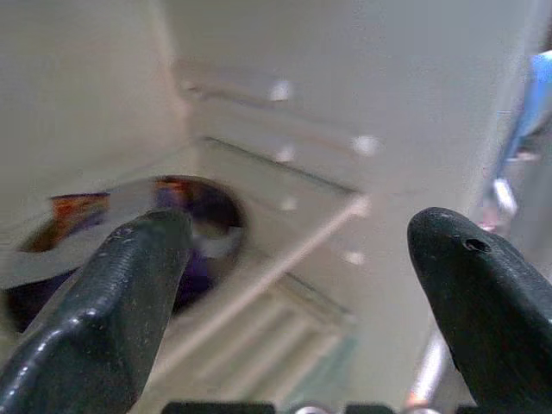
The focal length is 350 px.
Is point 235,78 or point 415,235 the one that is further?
point 235,78

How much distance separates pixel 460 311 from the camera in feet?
0.253

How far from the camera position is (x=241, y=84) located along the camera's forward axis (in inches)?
13.84

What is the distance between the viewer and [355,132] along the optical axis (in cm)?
29.1

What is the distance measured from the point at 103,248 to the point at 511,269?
0.081m

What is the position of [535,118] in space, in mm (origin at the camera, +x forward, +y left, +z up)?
(211, -153, 52)

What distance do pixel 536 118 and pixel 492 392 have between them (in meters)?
0.203

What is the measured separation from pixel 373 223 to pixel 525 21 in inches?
7.45

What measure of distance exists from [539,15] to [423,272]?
0.572 feet

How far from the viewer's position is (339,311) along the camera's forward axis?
0.430 meters

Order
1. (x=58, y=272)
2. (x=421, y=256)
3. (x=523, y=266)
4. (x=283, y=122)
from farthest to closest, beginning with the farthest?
1. (x=283, y=122)
2. (x=58, y=272)
3. (x=421, y=256)
4. (x=523, y=266)

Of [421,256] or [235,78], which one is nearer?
[421,256]

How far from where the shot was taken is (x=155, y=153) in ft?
1.424

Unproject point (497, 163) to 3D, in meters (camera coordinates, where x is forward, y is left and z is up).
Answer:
(0.237, -0.146, 0.028)

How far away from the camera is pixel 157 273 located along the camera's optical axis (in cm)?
7.8

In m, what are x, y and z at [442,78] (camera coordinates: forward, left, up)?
(0.226, -0.103, 0.081)

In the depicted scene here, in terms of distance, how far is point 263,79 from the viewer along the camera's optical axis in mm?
328

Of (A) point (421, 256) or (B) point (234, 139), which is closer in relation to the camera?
(A) point (421, 256)

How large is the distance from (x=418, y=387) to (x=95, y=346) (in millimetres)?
462

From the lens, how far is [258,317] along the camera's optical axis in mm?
408

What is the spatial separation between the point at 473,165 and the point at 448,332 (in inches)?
7.61

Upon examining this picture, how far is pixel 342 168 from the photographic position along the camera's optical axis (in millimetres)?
320

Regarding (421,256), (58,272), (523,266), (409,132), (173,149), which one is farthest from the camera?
(173,149)
